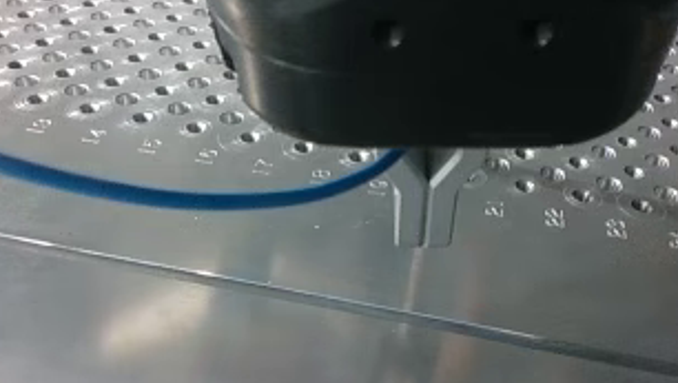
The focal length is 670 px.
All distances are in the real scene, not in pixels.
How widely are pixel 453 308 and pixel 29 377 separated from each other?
0.354 feet

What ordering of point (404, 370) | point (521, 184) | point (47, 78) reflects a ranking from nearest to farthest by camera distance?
1. point (404, 370)
2. point (521, 184)
3. point (47, 78)

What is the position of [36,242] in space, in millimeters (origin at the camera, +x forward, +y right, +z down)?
(197, -86, 15)

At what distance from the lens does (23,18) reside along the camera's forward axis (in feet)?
0.988

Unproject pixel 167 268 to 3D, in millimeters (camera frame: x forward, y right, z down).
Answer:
(192, -48, 22)

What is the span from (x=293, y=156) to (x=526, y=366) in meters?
0.109

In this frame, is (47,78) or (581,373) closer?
(581,373)

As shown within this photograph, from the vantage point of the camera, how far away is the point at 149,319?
17.7cm

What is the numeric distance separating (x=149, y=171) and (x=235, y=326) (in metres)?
0.073

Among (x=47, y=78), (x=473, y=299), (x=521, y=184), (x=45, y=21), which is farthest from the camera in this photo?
(x=45, y=21)

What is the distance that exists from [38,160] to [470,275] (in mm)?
144

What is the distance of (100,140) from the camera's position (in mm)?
237

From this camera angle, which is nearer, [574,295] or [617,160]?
[574,295]

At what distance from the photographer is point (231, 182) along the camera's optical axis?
0.224 meters

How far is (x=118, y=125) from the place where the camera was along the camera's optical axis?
245 mm

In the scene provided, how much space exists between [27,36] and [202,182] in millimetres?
125

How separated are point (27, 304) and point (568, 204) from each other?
0.167 metres

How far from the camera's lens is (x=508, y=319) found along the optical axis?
0.184 m

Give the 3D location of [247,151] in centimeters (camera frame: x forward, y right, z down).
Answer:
(23.7, -3.2, -1.4)

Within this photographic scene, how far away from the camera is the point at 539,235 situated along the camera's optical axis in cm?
21.3

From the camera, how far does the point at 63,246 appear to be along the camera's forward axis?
0.196 meters

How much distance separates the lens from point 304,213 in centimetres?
21.4
